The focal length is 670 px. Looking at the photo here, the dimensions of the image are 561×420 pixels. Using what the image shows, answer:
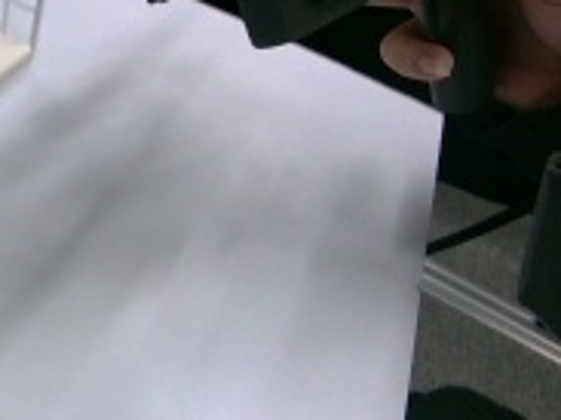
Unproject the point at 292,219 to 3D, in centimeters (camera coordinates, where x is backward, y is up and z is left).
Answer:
(-37.2, -0.5, -0.5)

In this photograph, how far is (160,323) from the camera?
0.287m

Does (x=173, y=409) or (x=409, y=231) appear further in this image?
(x=409, y=231)

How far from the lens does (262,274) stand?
1.095 ft

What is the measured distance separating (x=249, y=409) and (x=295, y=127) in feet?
0.702

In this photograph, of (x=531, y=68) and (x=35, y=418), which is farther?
(x=531, y=68)

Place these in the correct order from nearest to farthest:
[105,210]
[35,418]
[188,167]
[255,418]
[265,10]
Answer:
[265,10] < [35,418] < [255,418] < [105,210] < [188,167]

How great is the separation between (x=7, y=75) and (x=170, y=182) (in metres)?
0.113

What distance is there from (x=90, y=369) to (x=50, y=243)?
65 millimetres

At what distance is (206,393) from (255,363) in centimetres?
2.9

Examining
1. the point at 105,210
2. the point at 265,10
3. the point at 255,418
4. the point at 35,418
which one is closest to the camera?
the point at 265,10

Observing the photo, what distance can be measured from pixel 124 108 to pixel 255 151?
0.273ft

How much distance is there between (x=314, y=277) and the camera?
0.346m

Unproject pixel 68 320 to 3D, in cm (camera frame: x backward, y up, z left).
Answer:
(-26.8, -4.6, 8.7)

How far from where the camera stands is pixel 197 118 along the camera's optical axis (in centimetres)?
40.8

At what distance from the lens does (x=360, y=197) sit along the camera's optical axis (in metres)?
0.411

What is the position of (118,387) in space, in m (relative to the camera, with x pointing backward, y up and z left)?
(-0.257, -0.069, 0.063)

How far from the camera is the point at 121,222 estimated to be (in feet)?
1.046

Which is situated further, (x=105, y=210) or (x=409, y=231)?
(x=409, y=231)

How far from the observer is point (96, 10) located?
0.457 meters

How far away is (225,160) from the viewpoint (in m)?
0.386

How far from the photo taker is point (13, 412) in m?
0.231

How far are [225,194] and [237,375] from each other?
0.368 feet
